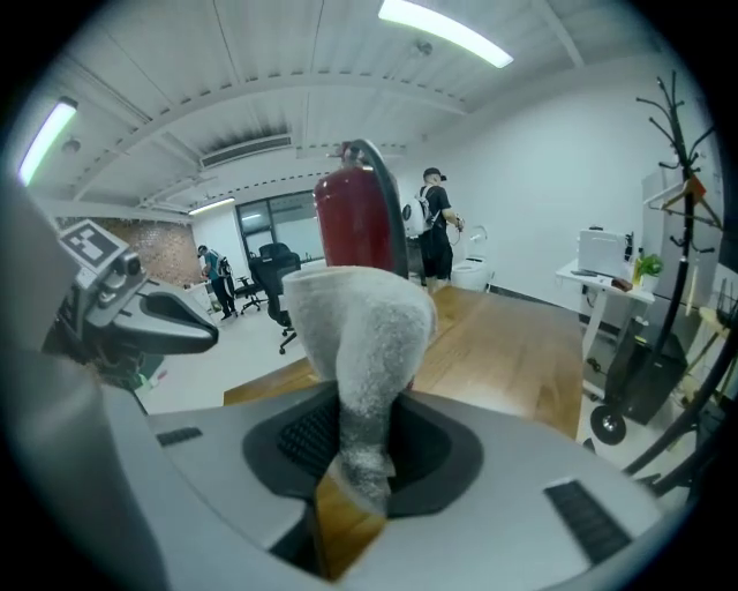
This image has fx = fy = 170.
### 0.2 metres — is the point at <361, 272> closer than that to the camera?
Yes.

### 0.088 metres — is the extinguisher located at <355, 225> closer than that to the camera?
No.

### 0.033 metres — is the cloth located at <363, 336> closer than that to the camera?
No.

